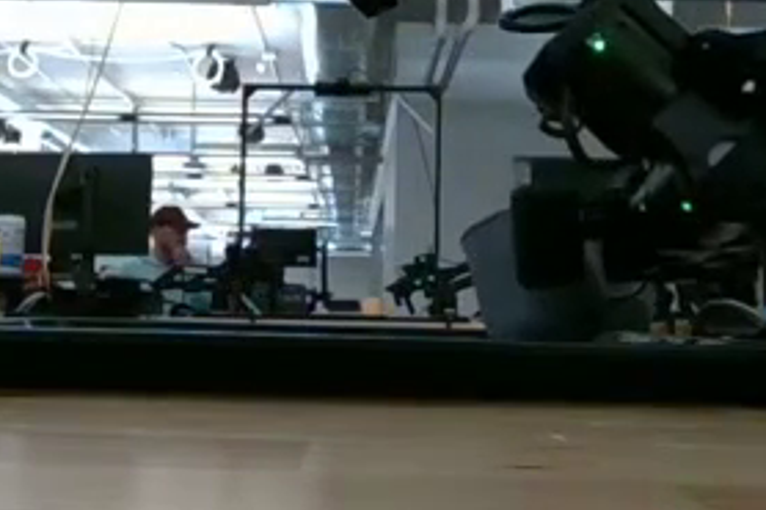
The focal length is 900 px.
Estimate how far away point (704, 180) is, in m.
0.415
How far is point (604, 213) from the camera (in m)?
0.540
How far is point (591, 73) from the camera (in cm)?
43.7
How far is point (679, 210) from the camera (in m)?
0.439
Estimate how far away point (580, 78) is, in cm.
44.1
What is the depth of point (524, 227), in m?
0.530
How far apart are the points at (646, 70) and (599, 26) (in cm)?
3.1
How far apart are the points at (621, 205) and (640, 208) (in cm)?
4.9
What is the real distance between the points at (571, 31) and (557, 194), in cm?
12.2
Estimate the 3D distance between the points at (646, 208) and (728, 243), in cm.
4.5
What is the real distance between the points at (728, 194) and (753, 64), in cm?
5.9
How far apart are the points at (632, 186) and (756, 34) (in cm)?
13.3
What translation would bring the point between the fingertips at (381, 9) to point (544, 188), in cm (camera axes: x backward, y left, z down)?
8.3, -9.4, 12.6
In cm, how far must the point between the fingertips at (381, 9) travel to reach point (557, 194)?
18.6
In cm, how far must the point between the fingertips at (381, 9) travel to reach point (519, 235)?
19.4
